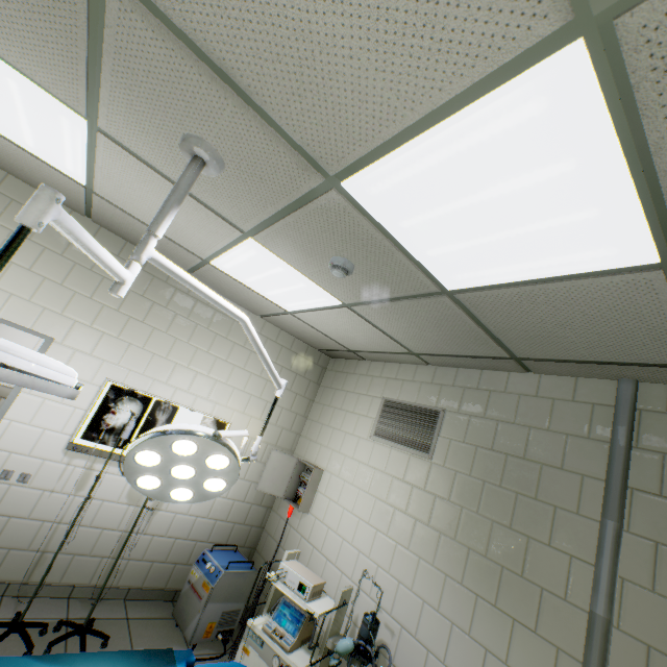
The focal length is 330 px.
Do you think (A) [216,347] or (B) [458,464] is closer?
(B) [458,464]

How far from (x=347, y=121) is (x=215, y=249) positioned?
1.90m

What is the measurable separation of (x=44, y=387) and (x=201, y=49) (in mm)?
1319

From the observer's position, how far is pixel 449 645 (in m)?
2.33

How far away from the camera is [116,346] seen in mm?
3400

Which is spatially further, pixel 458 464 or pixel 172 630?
pixel 172 630

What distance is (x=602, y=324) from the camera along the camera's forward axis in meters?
1.80

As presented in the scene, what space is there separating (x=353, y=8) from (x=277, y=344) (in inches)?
150

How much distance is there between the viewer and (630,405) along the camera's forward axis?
2.18 metres

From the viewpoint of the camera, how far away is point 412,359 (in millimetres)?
3604

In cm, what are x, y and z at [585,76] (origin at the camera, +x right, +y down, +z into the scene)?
(65, -66, 86)

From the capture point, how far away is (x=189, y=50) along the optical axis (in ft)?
3.99

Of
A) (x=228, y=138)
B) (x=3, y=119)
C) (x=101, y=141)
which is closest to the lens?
(x=228, y=138)

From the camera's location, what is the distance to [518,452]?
2.58m

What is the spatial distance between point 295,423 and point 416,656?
8.90ft

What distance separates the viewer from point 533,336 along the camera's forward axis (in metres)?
2.19

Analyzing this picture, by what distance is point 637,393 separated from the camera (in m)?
2.22

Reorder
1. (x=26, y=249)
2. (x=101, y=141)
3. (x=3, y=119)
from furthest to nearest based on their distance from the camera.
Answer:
1. (x=26, y=249)
2. (x=3, y=119)
3. (x=101, y=141)

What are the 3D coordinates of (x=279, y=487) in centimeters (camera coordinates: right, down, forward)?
(-66, 190, 412)

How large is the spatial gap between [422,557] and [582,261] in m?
2.53

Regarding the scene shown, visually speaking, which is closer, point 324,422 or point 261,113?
point 261,113

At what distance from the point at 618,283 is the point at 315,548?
3.60 metres

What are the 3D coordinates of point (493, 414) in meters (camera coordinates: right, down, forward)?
(1.37, 0.69, 2.85)
